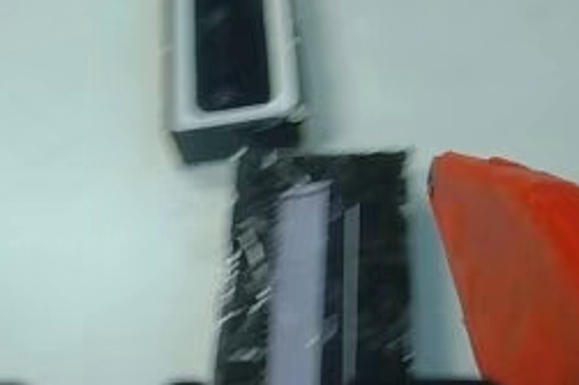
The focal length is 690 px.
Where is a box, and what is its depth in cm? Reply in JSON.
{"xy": [178, 33], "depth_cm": 24.9}
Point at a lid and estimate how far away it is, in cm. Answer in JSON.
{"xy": [310, 277], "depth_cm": 20.3}
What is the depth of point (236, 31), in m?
0.24
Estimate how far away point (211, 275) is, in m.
0.23
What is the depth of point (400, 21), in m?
0.26
